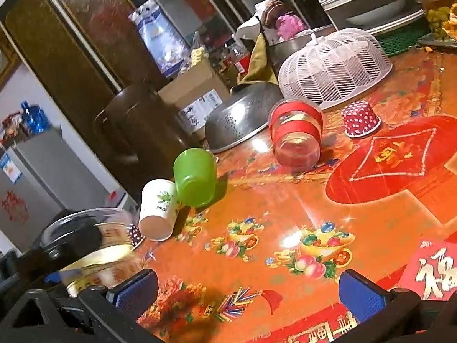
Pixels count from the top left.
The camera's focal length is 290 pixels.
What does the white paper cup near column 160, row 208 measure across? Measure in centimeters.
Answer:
6 centimeters.
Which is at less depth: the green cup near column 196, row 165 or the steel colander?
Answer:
The green cup.
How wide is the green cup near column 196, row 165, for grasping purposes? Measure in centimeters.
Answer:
6 centimeters.
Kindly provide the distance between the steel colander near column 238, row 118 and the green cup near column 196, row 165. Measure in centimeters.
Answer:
21 centimeters.
